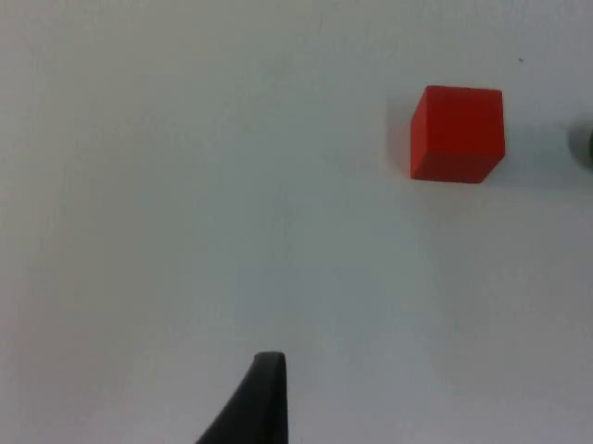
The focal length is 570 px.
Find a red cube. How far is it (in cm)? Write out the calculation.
Location: (458, 122)
Edge pixels: (455, 182), (460, 87)
Size in pixels = √((460 − 455)² + (182 − 87)²) = 95 px
True size ≈ 6.3 cm
Distance = focal length × true size / size in pixels = 570 × 6.3 / 95 = 37.8 cm
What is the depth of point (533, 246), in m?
0.381
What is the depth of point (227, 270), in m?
0.369
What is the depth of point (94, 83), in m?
0.410
